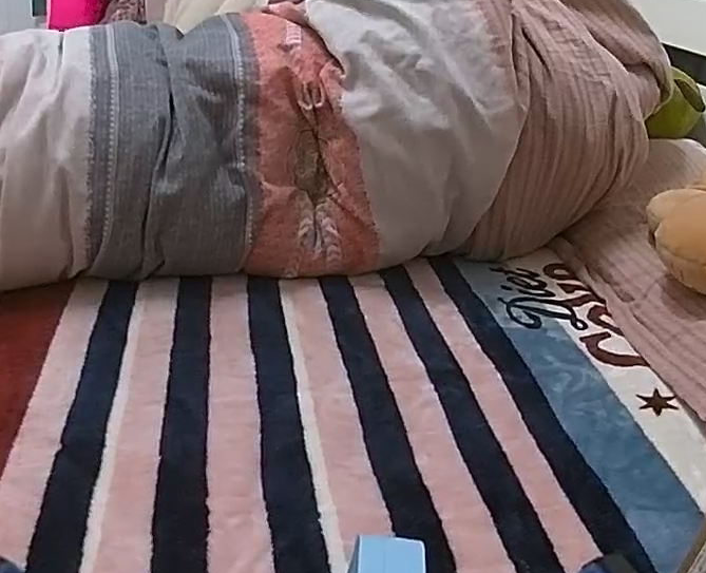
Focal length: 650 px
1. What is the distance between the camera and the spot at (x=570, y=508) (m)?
The depth is 0.384 m.
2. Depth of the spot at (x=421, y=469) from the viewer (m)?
0.407 m or so.
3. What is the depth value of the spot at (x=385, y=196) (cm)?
I'd say 59.8 cm.
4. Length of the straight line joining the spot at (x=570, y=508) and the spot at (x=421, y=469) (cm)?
~10.2 cm
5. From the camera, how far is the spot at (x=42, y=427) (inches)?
Somewhere near 15.7 in.
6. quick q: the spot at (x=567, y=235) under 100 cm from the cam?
yes
